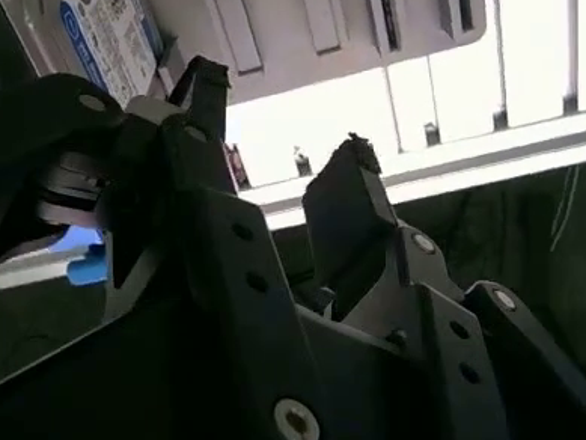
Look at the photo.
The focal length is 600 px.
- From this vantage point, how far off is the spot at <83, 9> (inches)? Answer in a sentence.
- The depth at the spot at <83, 9> is 8.1 inches.
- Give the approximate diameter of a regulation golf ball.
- About 43 mm
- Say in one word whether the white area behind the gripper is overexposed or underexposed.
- Overexposed
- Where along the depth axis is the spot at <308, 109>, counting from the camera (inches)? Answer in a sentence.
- The range from the camera to the spot at <308, 109> is 13.8 inches.
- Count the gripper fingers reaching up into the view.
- There are two gripper fingers.
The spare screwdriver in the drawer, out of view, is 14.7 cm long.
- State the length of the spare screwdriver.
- The spare screwdriver is 14.7 cm long.
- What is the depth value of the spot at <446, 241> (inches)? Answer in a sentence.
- The spot at <446, 241> lies at roughly 57.9 inches from the camera.
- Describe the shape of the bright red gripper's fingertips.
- The gripper is black, not red.
